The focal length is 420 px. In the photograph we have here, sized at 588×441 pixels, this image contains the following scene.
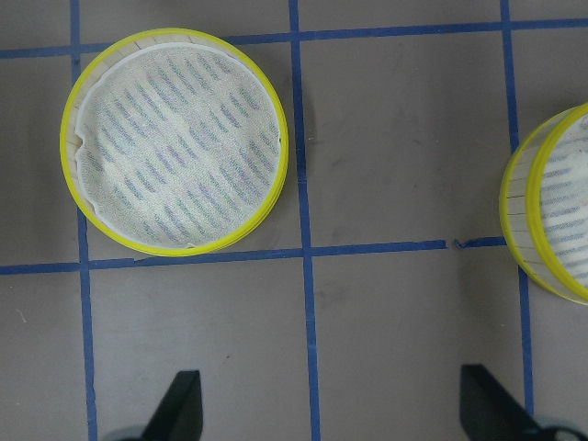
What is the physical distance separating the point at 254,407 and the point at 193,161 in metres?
0.28

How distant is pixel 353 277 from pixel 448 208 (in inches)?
5.18

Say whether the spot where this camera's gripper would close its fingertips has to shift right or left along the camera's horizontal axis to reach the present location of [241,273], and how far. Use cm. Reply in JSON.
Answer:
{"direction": "left", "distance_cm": 7.5}

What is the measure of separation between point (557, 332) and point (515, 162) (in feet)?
0.65

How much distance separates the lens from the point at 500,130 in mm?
474

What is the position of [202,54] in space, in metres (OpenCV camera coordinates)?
(-0.099, -0.166, 0.433)

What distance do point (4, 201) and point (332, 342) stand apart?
1.286ft

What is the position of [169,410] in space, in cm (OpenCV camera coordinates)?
(-3.6, 5.3, 11.7)

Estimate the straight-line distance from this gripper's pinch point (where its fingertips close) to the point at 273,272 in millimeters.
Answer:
311

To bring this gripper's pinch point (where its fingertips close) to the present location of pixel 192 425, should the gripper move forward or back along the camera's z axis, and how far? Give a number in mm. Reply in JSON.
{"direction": "back", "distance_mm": 27}

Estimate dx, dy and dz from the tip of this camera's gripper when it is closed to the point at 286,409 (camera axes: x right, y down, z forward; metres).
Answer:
(-0.026, 0.151, 0.308)

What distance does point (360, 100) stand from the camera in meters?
0.47

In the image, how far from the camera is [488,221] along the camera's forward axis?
473mm

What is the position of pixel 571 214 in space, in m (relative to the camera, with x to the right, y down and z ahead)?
(0.289, -0.003, 0.449)

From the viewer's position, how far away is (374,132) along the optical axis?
470mm

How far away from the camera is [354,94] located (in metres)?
0.47

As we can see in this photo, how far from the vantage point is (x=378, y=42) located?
1.543 feet

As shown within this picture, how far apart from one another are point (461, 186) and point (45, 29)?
0.49 metres

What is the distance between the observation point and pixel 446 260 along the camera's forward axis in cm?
47.1

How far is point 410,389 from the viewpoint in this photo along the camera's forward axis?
469 mm

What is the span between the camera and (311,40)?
469mm

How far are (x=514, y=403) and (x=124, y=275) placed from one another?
1.407 feet
